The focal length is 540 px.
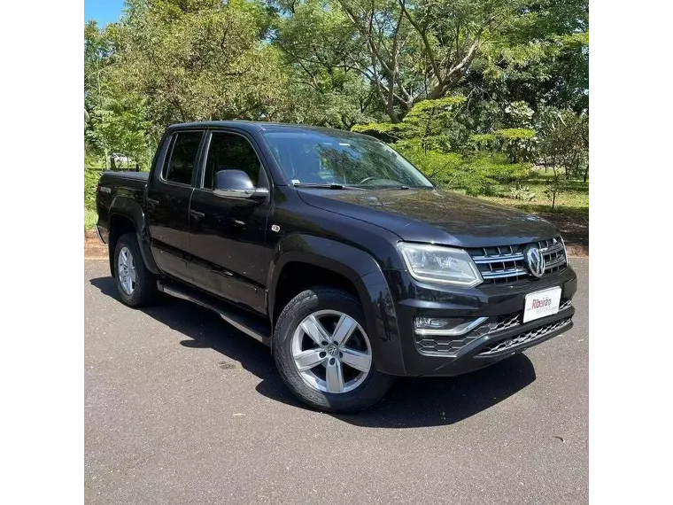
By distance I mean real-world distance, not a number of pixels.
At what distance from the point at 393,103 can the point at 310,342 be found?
54.6ft

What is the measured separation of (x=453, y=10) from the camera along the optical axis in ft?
45.6

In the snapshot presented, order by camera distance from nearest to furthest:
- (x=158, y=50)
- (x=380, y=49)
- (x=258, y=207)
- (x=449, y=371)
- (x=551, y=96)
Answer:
(x=449, y=371), (x=258, y=207), (x=158, y=50), (x=380, y=49), (x=551, y=96)

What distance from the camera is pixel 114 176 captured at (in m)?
5.68

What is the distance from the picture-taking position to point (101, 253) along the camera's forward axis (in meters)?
8.27

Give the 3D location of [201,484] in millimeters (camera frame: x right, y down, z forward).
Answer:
(-643, 1103, 2566)

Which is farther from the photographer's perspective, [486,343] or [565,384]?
[565,384]

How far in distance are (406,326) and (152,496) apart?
4.77 ft

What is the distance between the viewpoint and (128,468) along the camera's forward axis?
2709 mm

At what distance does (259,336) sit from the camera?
3.63 metres

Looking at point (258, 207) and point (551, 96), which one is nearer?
point (258, 207)

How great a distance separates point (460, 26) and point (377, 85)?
4.14 metres

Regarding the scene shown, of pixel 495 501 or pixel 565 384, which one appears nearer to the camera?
pixel 495 501

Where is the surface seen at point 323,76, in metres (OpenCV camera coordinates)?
(-0.52, -7.14, 21.91)

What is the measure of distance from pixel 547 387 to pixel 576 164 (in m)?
8.93

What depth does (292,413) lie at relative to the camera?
328 cm

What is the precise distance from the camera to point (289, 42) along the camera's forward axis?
20.0 meters

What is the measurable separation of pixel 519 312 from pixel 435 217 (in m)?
0.71

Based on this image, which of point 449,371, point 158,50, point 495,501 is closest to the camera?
point 495,501

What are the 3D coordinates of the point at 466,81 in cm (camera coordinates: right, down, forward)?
(558, -737, 2317)

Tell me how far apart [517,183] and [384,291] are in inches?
545

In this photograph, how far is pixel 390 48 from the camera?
58.4ft

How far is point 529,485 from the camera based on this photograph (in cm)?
258
